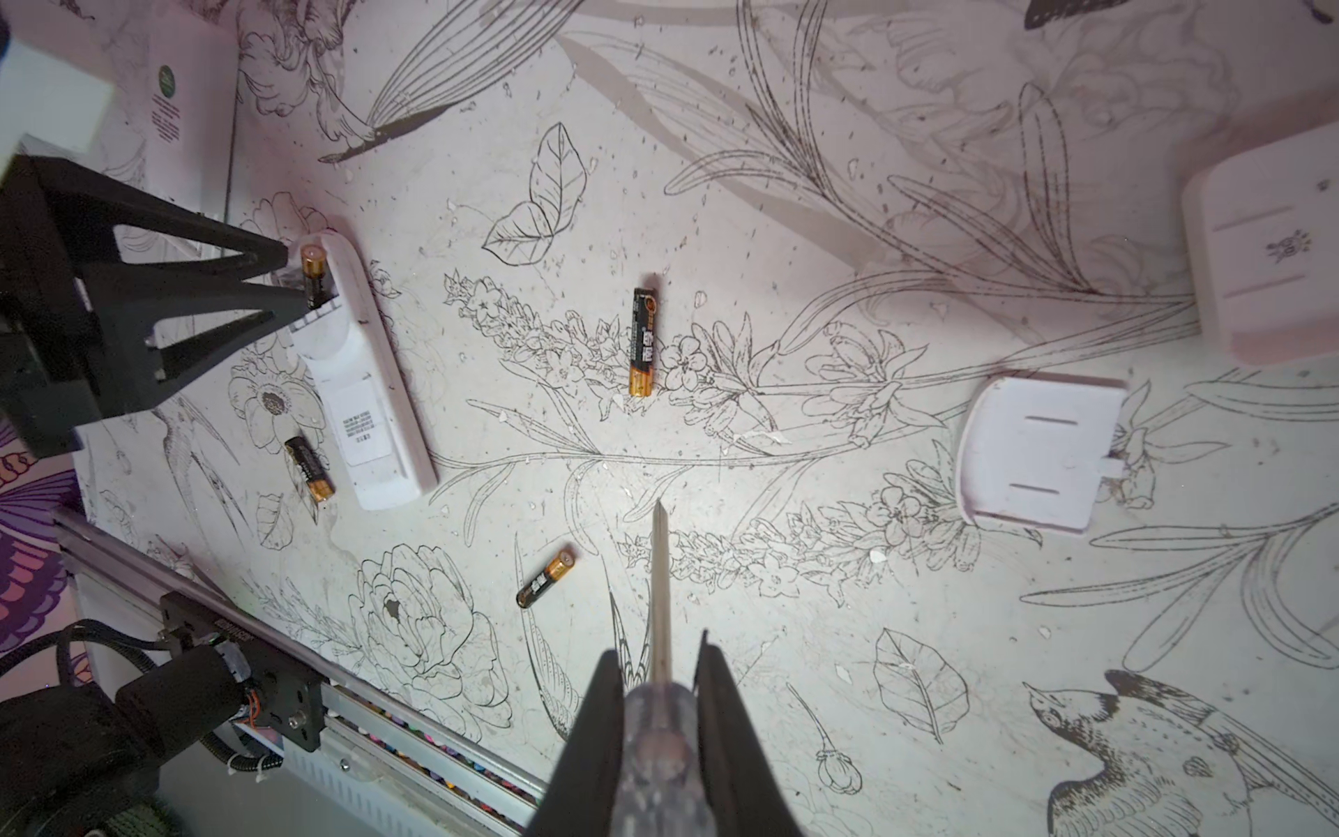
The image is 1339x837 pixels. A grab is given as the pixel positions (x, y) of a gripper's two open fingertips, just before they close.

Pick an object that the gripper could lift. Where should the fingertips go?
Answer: [[615, 339], [681, 346]]

